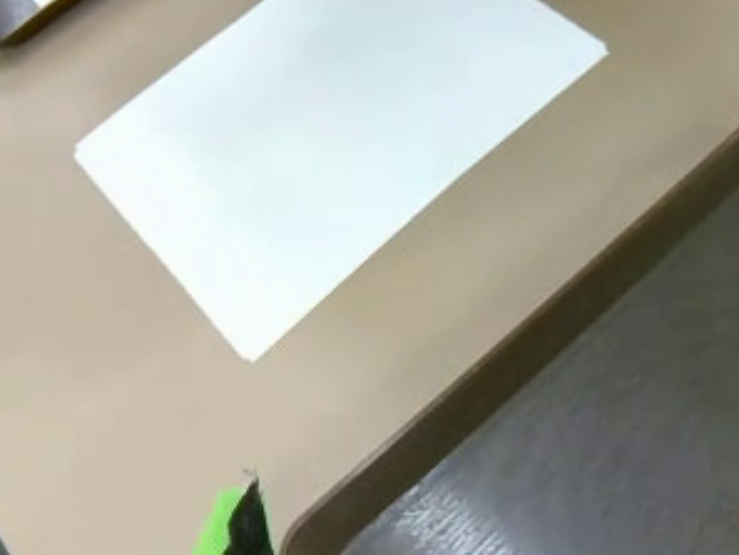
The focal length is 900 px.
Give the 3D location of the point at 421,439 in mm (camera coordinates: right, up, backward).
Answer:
(25, -81, -444)

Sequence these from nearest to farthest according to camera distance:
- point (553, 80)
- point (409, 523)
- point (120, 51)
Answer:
point (409, 523) → point (553, 80) → point (120, 51)

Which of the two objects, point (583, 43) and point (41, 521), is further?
point (583, 43)

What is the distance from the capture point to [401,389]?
1.570 feet

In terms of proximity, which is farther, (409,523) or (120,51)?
(120,51)

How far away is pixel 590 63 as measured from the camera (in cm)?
54.6

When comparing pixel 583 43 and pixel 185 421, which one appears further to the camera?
pixel 583 43

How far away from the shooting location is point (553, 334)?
0.457 metres

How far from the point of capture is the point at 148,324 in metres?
0.527

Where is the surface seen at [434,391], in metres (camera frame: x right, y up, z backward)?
(0.034, -0.061, -0.475)

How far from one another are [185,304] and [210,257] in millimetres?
33

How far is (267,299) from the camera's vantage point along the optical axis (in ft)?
1.698

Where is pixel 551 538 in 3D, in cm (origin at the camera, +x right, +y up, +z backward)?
(8.6, -12.9, -42.4)

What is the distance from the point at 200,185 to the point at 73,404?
0.514 ft

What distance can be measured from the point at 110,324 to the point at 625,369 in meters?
0.300

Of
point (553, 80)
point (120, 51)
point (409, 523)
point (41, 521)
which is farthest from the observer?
point (120, 51)

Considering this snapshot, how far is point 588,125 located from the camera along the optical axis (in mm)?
526

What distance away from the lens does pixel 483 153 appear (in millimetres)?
532

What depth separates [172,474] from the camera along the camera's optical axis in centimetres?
48.4

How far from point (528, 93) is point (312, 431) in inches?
9.63

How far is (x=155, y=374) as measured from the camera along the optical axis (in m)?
0.512

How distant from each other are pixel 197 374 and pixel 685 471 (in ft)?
0.887

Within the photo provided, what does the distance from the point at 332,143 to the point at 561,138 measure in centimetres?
14.1
